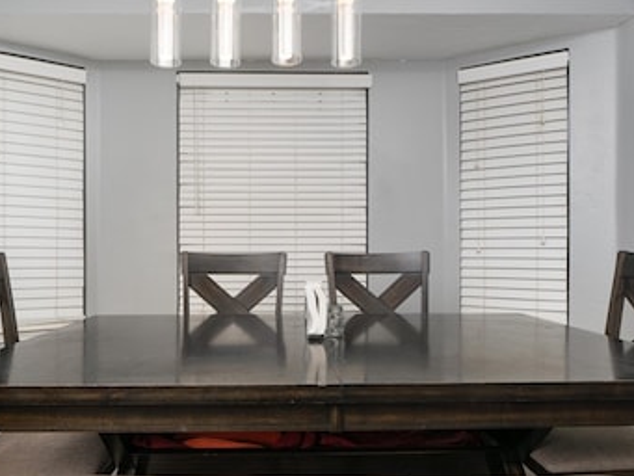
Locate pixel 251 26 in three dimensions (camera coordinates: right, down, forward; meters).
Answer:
(-0.34, -1.11, 3.34)

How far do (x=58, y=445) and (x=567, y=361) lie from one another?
132cm

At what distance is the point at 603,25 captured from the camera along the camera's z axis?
3.28 metres

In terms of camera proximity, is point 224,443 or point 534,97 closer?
point 224,443

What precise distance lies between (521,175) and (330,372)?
108 inches

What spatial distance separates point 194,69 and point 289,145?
75 cm

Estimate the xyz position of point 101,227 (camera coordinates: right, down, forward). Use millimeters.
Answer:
(-1336, -60, 3908)

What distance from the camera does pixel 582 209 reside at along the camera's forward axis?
3400 millimetres

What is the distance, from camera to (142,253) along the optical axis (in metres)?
3.90

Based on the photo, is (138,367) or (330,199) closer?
(138,367)

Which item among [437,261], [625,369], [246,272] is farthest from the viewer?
[437,261]

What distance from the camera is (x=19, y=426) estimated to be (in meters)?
1.19

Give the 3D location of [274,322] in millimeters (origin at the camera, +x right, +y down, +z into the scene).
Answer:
(-147, 296, 2158)

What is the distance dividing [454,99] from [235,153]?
143cm

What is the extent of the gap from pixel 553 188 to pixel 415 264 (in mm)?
1330

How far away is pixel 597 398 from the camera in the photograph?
1182 millimetres

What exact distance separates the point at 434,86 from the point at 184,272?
217cm

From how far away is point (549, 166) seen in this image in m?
3.57

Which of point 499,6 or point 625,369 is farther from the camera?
point 499,6

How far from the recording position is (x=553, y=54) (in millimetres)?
3535

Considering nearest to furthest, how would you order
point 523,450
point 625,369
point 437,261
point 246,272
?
point 625,369 < point 523,450 < point 246,272 < point 437,261

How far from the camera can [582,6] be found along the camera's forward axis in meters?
3.18

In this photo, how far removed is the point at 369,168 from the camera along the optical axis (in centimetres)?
397
